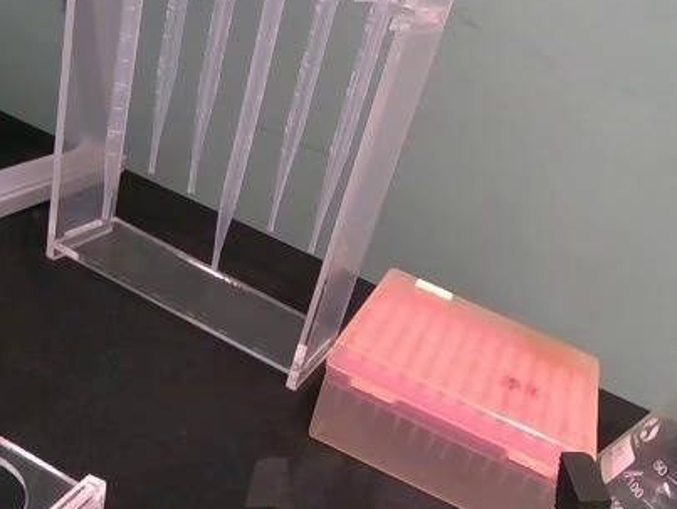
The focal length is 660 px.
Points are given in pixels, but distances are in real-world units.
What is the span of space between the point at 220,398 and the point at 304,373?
0.045m

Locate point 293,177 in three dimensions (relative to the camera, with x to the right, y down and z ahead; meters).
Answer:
(-0.051, -0.089, 0.773)

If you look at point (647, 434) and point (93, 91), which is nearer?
point (647, 434)

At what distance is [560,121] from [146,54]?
1.519 feet

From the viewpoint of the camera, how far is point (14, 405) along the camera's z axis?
0.872 ft

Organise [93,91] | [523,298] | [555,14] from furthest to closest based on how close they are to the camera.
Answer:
[523,298], [555,14], [93,91]

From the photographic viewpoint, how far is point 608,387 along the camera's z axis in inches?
29.20

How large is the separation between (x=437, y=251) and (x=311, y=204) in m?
0.157

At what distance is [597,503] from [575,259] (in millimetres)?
586

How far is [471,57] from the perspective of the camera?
645mm

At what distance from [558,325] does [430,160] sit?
9.29 inches

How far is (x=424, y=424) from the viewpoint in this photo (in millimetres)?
269

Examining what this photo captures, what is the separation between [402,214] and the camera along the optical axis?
0.745 meters

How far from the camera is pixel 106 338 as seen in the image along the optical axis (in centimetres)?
31.5

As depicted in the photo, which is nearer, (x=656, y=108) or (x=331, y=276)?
(x=331, y=276)

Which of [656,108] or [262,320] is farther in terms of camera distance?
[656,108]

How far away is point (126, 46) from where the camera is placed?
1.025 feet

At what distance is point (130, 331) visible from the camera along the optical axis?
32.5cm

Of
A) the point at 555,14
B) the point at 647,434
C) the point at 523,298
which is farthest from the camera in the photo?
the point at 523,298

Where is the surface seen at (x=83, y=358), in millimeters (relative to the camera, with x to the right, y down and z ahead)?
(-114, 47, 300)

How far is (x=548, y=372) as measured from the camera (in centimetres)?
29.7

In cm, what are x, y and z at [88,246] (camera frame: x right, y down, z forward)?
(-13.4, -0.4, 36.3)
